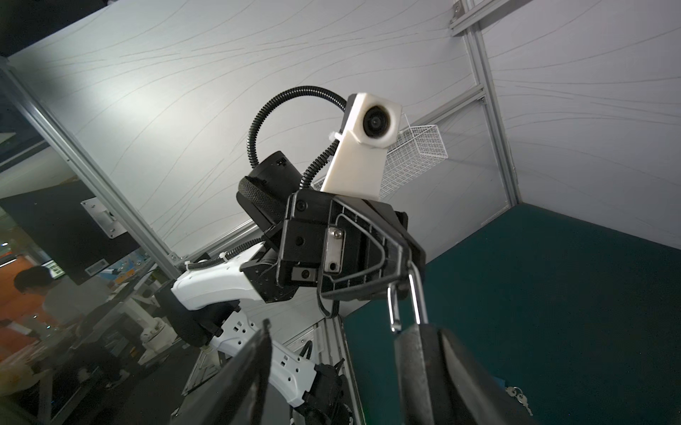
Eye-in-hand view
**Question:** Say how much deeper the point at (206, 195) sits than the point at (208, 267). Round it. Answer in a sentence.
**Answer:** Depth-wise, the point at (206, 195) exceeds the point at (208, 267) by 0.28 m.

**Question:** What's farther from the viewpoint: the point at (571, 144) or the point at (271, 186)? Answer in a sentence.
**Answer:** As for the point at (571, 144) and the point at (271, 186), the farther away is the point at (571, 144).

**Question:** How far from the camera would you say the point at (454, 92) is? Round it. Answer in a sentence.
**Answer:** Relative to the camera, the point at (454, 92) sits at a depth of 0.73 m.

**Question:** Tell me if the point at (341, 230) is beyond 0.069 m from the camera.
**Answer:** yes

**Question:** Next, the distance between the point at (206, 195) and the point at (271, 186). Round it. Answer in a sentence.
**Answer:** The point at (271, 186) lies at a distance from the point at (206, 195) of about 0.51 m.

**Question:** Depth reading at the point at (530, 178)? Round it. Answer in a sentence.
**Answer:** The point at (530, 178) has a depth from the camera of 0.76 m.

**Question:** How far are the point at (341, 230) and the point at (530, 178) from each other? Round it. Answer in a sentence.
**Answer:** The Euclidean distance from the point at (341, 230) to the point at (530, 178) measures 0.83 m.

